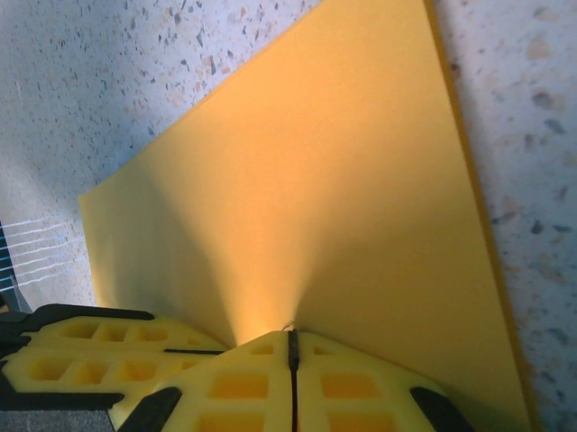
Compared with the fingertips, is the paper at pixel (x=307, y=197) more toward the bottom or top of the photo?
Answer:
top
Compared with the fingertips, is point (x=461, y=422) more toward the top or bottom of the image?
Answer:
bottom
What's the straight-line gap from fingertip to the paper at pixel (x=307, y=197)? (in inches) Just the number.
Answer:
1.7
